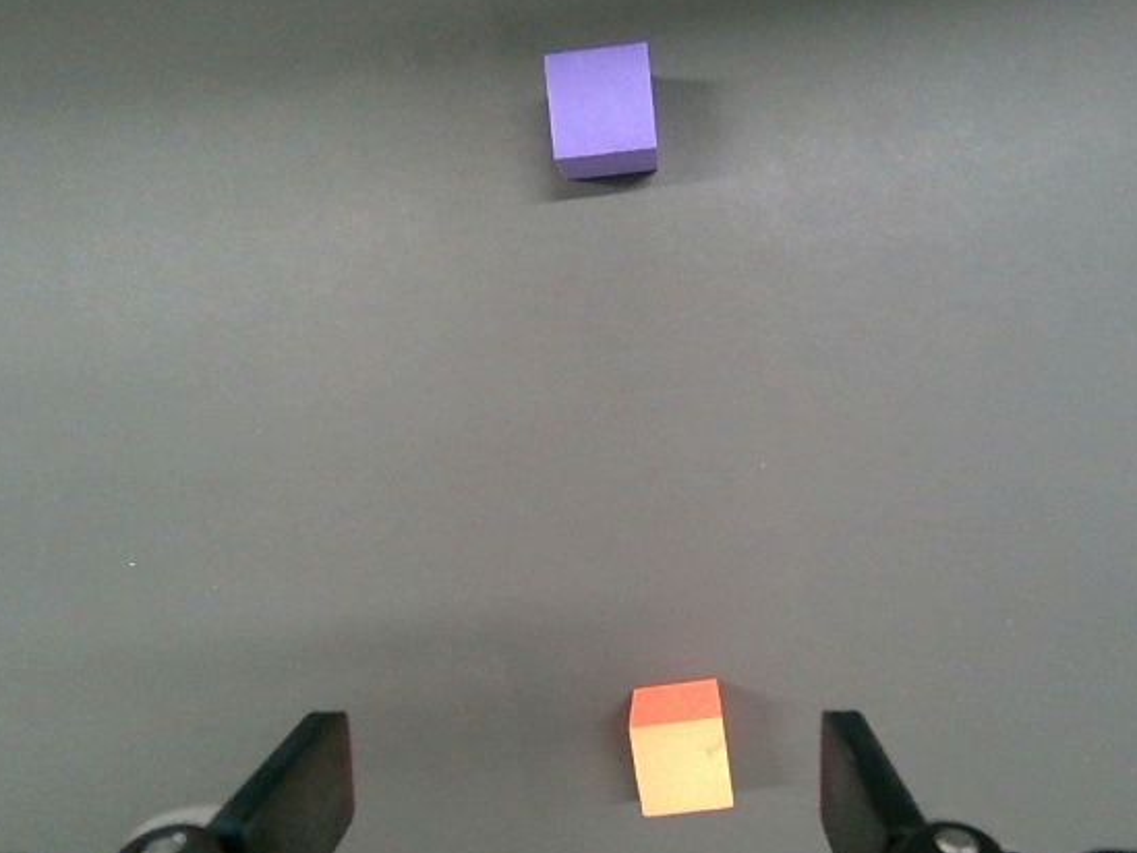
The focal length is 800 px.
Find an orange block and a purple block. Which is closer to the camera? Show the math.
Orange block: at (680, 744), depth ~ 51.6 cm
Purple block: at (601, 90), depth ~ 46.7 cm
Depths: 46.7 < 51.6
Answer: purple block
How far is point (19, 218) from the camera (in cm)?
55.5
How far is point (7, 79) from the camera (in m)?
0.543
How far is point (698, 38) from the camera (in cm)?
51.2
